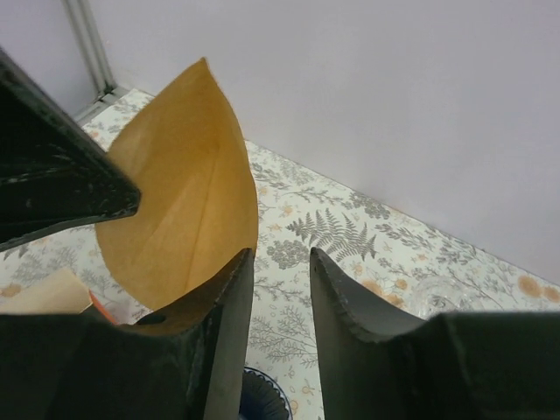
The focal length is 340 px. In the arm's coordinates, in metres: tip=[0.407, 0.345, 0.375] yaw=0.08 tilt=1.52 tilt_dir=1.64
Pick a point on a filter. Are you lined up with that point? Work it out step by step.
Filter: pixel (179, 206)
Spot straight below the gripper: (256, 370)
Gap right in the image: about -0.045 m
Gap up in the image: about 0.020 m
Image right, in the arm's axes = (cos(yaw), sin(yaw)) = (cos(0.08), sin(0.08)) = (0.997, 0.080)
Image up, in the arm's axes = (-sin(yaw), cos(yaw)) = (-0.080, 0.997)
Move = gap right * image right + gap up * image up = -0.045 * (0.997, 0.080) + 0.020 * (-0.080, 0.997) = (-0.046, 0.016) m
Goal = tip + move = (0.407, 0.345) + (-0.046, 0.016) = (0.361, 0.361) m
Distance to move = sqrt((-0.046)^2 + 0.016^2) = 0.049 m
Lined up (within 0.02 m)? 0.049 >= 0.02, so no
